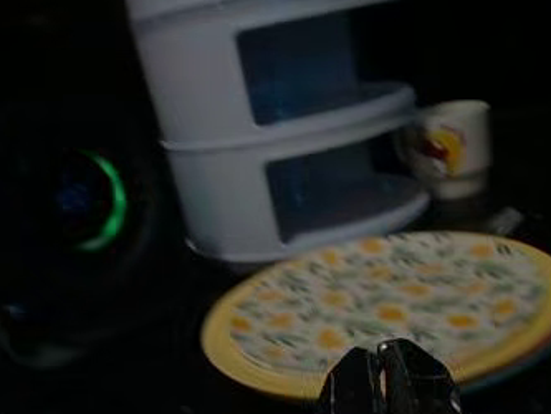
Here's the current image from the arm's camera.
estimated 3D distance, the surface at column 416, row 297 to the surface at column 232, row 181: 20.6 cm.
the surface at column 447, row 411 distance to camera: 8.1 cm.
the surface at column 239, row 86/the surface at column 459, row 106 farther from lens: The surface at column 459, row 106.
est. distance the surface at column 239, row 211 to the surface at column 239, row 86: 10.0 cm.
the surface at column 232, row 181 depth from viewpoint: 55.9 cm.
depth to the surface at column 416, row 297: 40.9 cm.
